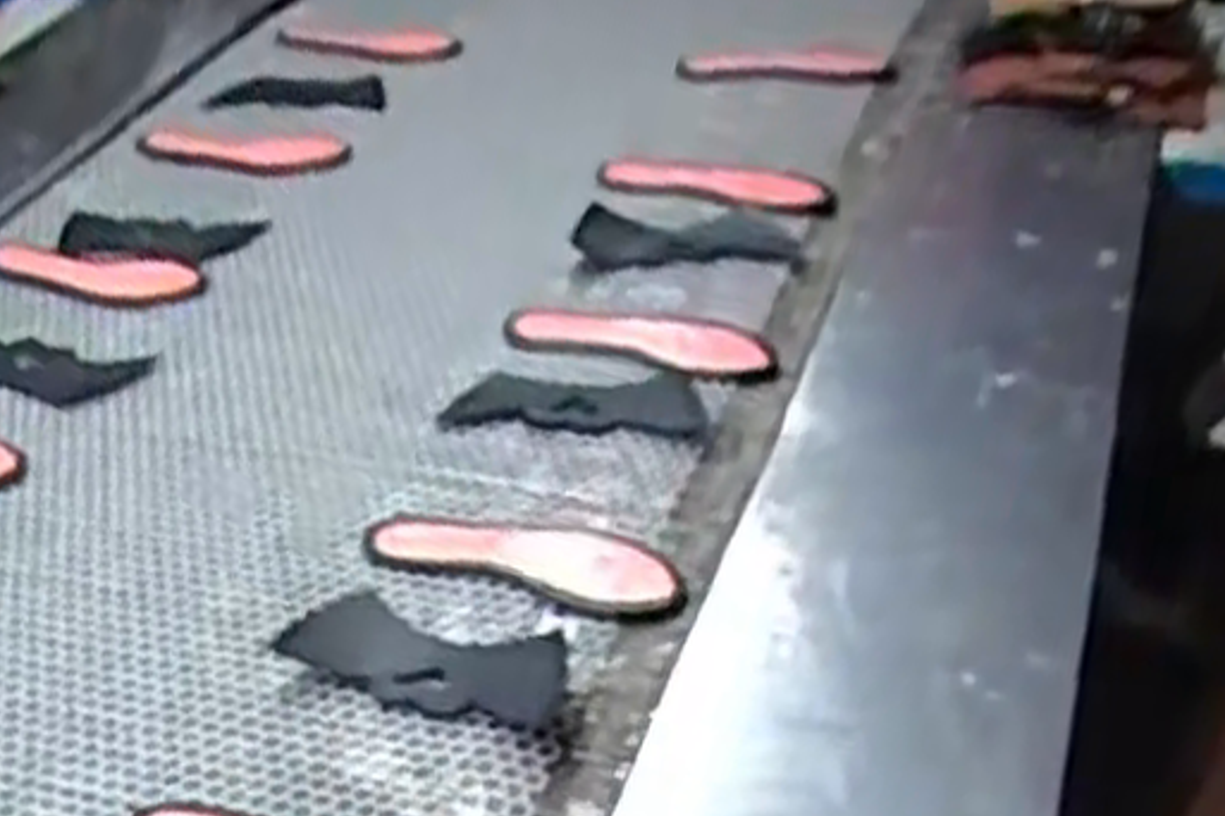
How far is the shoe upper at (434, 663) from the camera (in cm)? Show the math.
Edges: (278, 633), (566, 700)
Actual size ≈ 19.8 cm
Size in pixels = √((566 − 278)² + (700 − 633)²) = 296 px
Focal length ≈ 1740 px
Distance = focal length × actual size ÷ size in pixels = 1740 × 19.8 ÷ 296 = 116.4 cm
